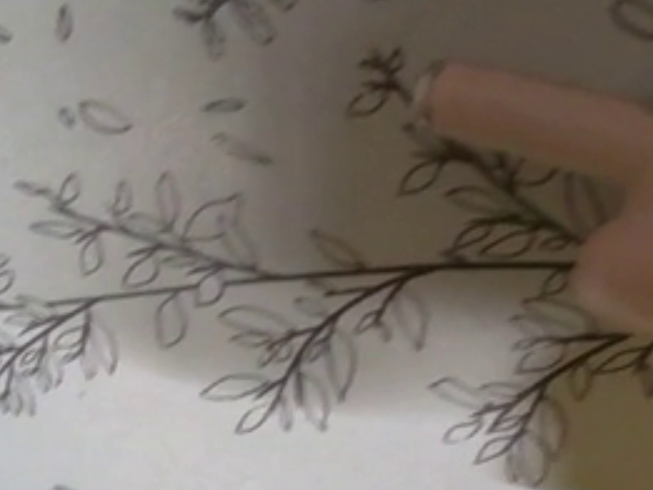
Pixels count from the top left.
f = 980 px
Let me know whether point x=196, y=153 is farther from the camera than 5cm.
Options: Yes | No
Yes

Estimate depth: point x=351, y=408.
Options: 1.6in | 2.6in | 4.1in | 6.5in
4.1in

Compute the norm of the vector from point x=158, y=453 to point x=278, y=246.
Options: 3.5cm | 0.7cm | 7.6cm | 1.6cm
3.5cm

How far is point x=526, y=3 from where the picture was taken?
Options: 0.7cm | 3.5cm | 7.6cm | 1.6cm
7.6cm

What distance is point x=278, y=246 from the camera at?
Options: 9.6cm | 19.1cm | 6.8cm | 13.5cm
9.6cm

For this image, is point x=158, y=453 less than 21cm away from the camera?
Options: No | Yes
Yes

